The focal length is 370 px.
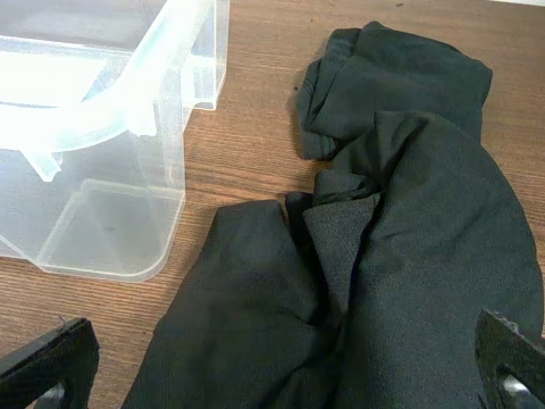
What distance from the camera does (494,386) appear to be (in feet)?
0.28

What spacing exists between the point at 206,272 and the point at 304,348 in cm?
7.2

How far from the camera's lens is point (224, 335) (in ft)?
0.65

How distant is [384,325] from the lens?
0.17 metres

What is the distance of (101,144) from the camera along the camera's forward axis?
13.9 cm

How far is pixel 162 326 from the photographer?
0.20m

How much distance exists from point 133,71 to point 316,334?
0.15 meters

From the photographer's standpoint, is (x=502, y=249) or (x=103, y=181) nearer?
(x=103, y=181)

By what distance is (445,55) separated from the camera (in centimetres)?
34.7

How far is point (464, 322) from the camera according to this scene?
6.85 inches

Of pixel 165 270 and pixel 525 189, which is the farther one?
pixel 525 189

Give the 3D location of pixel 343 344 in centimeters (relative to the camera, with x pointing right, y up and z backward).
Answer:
(3.5, -6.9, -18.1)

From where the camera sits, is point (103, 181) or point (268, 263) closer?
point (103, 181)

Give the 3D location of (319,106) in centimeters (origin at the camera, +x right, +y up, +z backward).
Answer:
(3.9, 8.1, -30.3)

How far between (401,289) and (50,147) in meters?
0.16

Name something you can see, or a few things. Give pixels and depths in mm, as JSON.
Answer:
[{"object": "black garment", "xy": [422, 227], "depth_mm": 199}]

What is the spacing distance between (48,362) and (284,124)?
0.28 metres

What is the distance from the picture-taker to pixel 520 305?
0.646 feet
